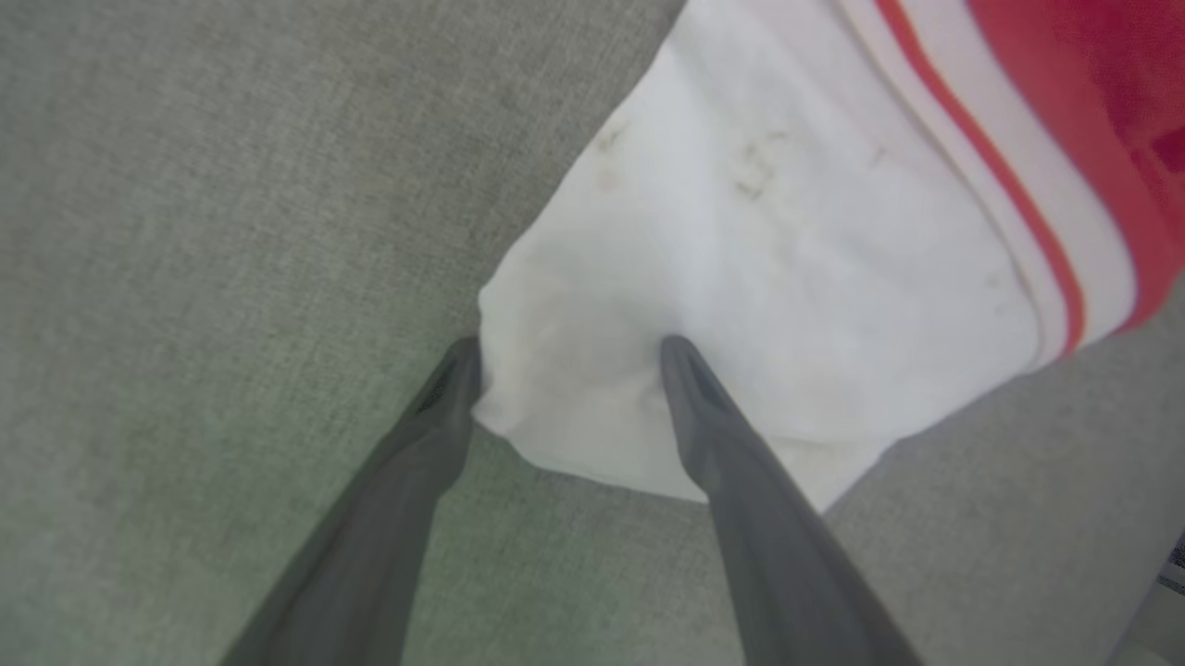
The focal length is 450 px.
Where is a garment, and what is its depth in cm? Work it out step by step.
Position in the image: (808, 218)
Edges: (649, 71), (879, 453)
Size in pixels = √((879 - 649)² + (453 - 71)²) = 446 px
Physical size ≈ 10.0 cm
Distance from the camera = focal length × physical size / size in pixels = 450 × 10.0 / 446 = 10.1 cm
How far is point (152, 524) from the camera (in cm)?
9.2
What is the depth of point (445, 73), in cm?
8.8
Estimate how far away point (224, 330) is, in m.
0.089
